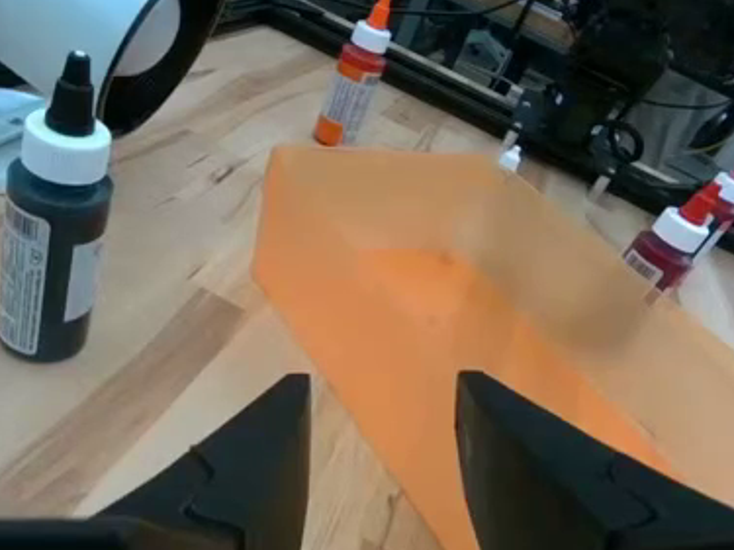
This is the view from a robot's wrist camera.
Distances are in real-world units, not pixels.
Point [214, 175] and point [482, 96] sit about 450 mm from each other.
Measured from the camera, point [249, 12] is 723 mm away.
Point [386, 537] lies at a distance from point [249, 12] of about 640 mm.
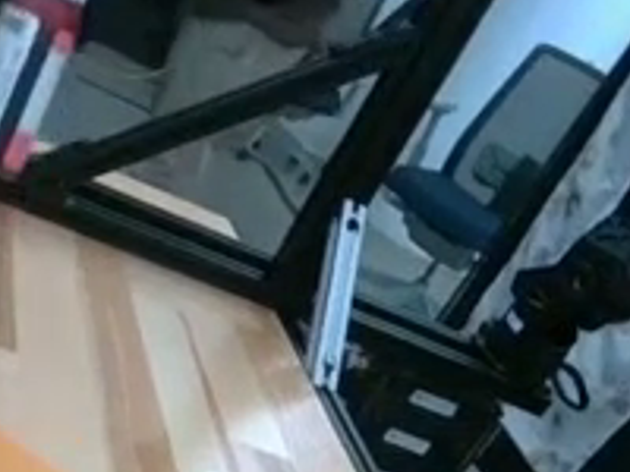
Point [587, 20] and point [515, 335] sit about 3523 mm from each other.
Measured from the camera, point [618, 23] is 4216 mm away.
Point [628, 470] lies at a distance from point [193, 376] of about 2213 mm.
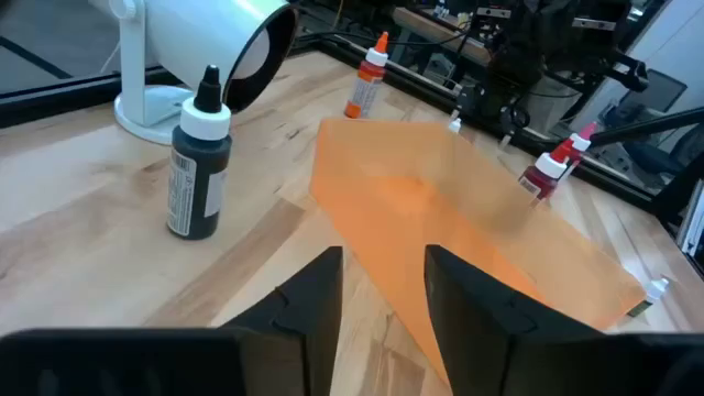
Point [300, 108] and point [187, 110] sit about 306 mm from each other.
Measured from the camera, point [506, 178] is 371 mm away.
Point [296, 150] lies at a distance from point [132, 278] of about 226 mm.
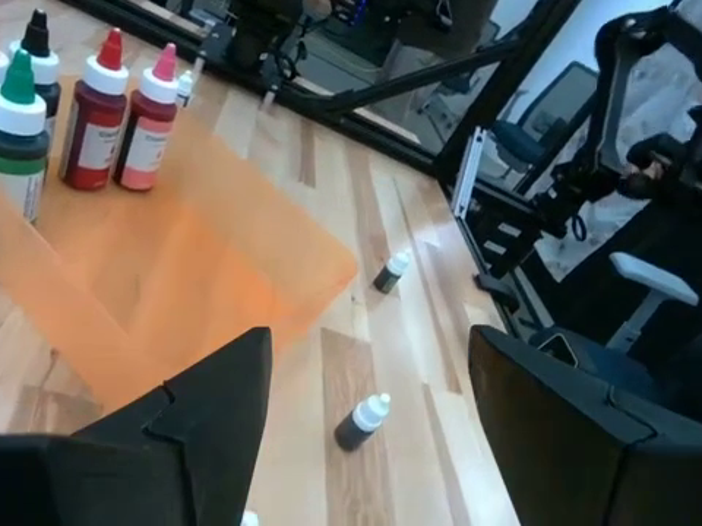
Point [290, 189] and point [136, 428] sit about 496 mm from each other.
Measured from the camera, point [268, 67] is 714 mm away.
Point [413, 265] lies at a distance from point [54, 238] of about 362 mm.
